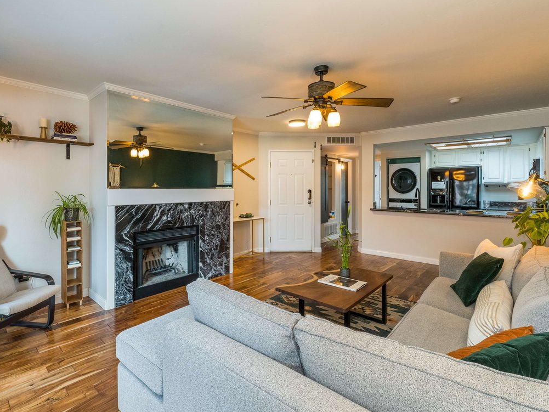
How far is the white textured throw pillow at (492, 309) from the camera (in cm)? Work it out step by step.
Edge pixels: (504, 281), (467, 345)
Physical span ≈ 40.3 cm
Span in pixels = √((504 - 467)² + (345 - 281)²) = 74 px
Focal length ≈ 290 px
Distance from the camera = focal length × physical span / span in pixels = 290 × 40.3 / 74 = 157.9 cm
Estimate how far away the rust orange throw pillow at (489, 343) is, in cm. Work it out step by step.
Edge pixels: (450, 356), (532, 327)
Physical span ≈ 34.0 cm
Span in pixels = √((532 - 450)² + (356 - 327)²) = 87 px
Distance from the camera = focal length × physical span / span in pixels = 290 × 34.0 / 87 = 113.3 cm
